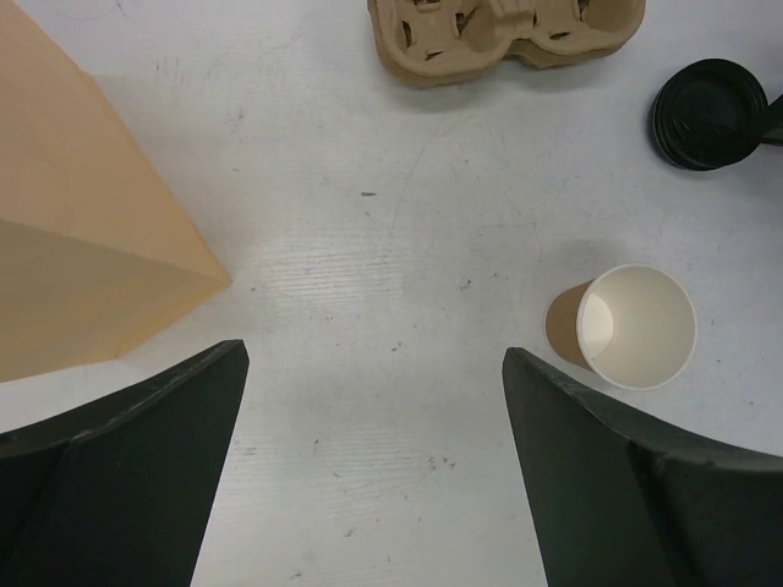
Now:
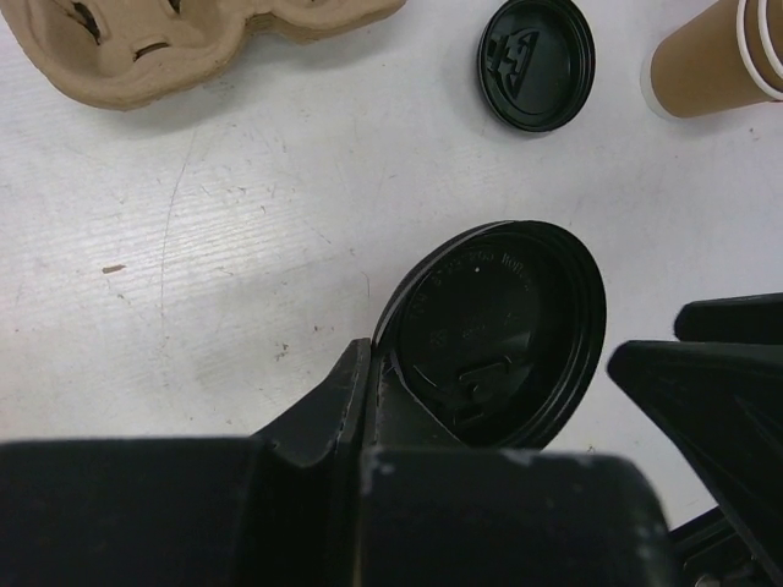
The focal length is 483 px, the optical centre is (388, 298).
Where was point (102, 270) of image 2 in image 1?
[360, 193]
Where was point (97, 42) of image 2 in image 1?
[408, 44]
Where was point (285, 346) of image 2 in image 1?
[469, 282]
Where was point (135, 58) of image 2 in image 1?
[427, 58]
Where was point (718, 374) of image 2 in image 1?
moved
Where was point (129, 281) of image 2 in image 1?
[375, 205]
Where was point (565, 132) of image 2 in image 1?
[724, 174]
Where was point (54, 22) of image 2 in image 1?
[397, 26]
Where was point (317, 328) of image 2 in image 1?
[496, 275]
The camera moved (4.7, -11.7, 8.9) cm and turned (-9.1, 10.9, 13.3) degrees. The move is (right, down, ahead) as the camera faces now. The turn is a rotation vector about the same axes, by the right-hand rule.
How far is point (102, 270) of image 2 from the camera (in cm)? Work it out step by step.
In image 1: (360, 193)
Lens distortion: small
With the camera's turn undone = (360, 193) rotated by (9.1, -10.9, -13.3) degrees = (227, 126)
Disparity in y = 126 - 270 = -144 px
Pixels from centre = 126 - 298 = -172 px
Depth = (focal length * move down - pixels from centre * move ahead) / disparity = (483 * (-11.7) - (-172) * 8.9) / (-144) = (-5651.1 - (-1530.8)) / (-144) = -4120.3 / (-144) = 28.6 cm
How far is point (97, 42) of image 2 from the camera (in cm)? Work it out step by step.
In image 1: (408, 44)
Lens distortion: small
With the camera's turn undone = (408, 44) rotated by (9.1, -10.9, -13.3) degrees = (236, -57)
Disparity in x = 236 - 97 = 139 px
Pixels from centre = 236 - 388 = -152 px
Depth = (focal length * move right - pixels from centre * move ahead) / disparity = (483 * 4.7 - (-152) * 8.9) / 139 = (2270.1 - (-1352.8)) / 139 = 3622.9 / 139 = 26.1 cm
